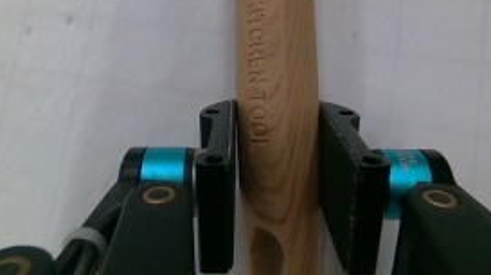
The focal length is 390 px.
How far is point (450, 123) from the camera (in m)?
0.111
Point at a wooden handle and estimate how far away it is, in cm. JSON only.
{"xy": [277, 74], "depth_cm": 8.9}
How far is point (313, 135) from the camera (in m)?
0.091
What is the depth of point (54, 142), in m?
0.123
